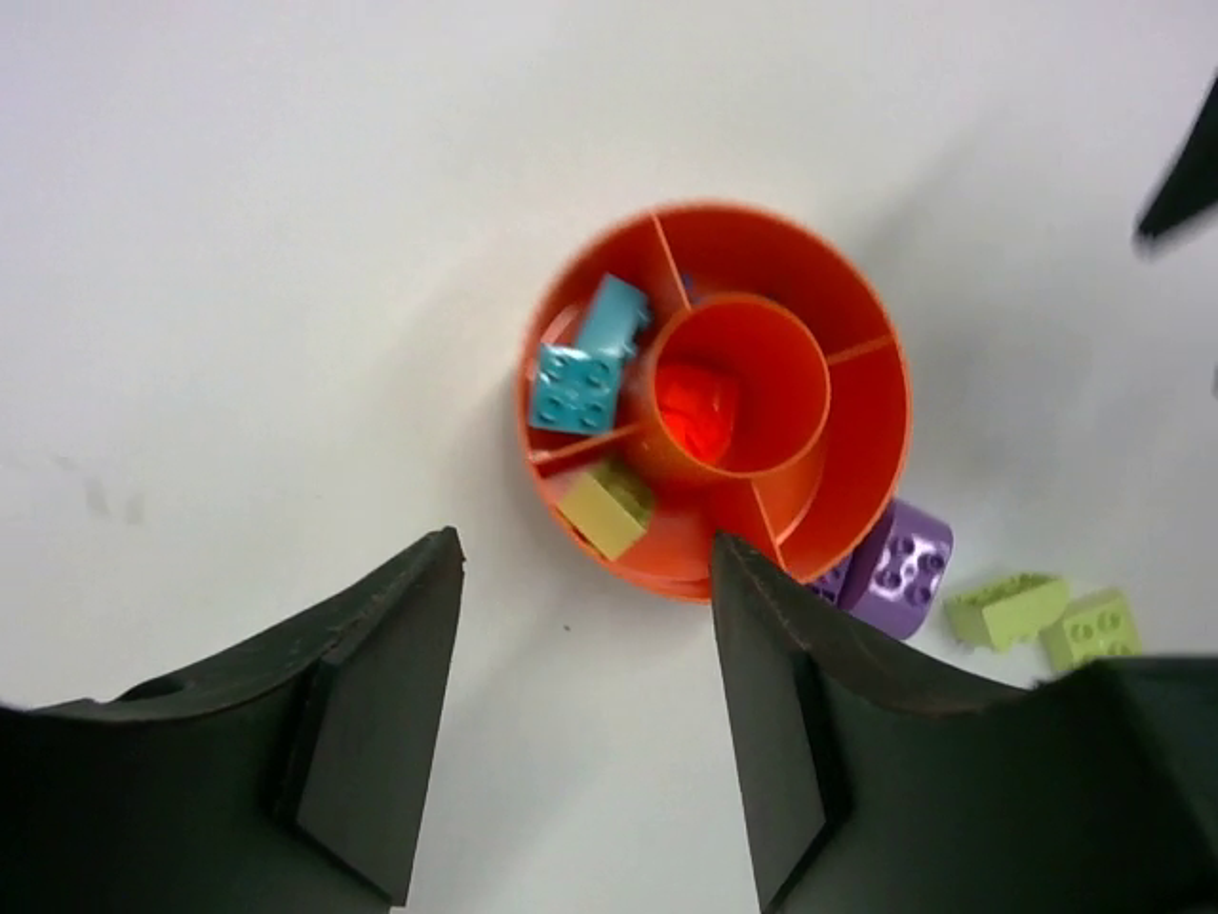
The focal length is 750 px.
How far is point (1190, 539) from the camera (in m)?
0.399
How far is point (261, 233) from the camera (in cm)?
34.8
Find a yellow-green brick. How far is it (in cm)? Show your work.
Pixel: (1097, 627)
Edges: (1044, 645), (1132, 618)
Span in the image = sqrt((1132 - 1044)^2 + (645 - 618)^2) = 92 px
Real span: about 4.5 cm
Depth = focal length * real span / span in the image = 750 * 4.5 / 92 = 36.7 cm
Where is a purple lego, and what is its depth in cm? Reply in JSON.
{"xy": [899, 562], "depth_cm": 33.6}
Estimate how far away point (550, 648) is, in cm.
34.8
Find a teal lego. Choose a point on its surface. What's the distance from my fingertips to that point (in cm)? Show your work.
Where the fingertips would meet: pixel (582, 550), depth: about 14.9 cm
Teal lego: pixel (577, 385), depth: about 28.1 cm
Ahead = object depth - fingertip depth = 28.1 - 14.9 = 13.2 cm
Right of the fingertips: about -0.8 cm
Down from the fingertips: about -4.6 cm
Distance = sqrt(ahead^2 + right^2 + down^2) = sqrt(13.2^2 + (-0.8)^2 + (-4.6)^2) = 14.0 cm
